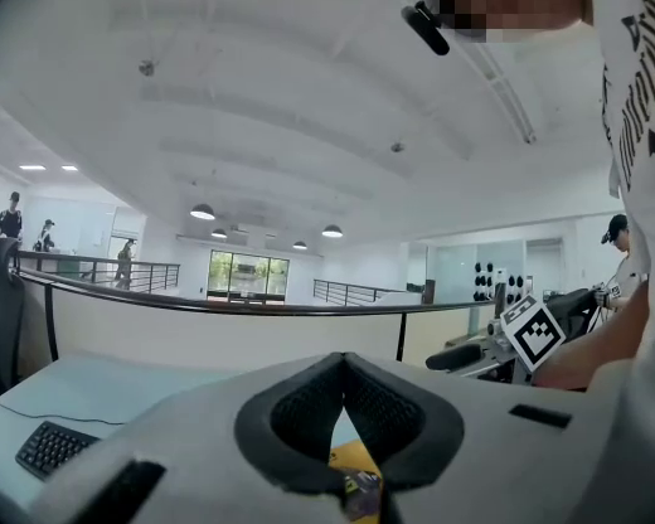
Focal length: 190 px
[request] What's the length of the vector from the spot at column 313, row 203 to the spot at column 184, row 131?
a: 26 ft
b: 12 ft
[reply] b
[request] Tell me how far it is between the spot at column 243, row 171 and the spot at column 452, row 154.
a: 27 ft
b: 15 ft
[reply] b
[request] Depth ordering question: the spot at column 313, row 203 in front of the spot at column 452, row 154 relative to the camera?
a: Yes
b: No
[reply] b
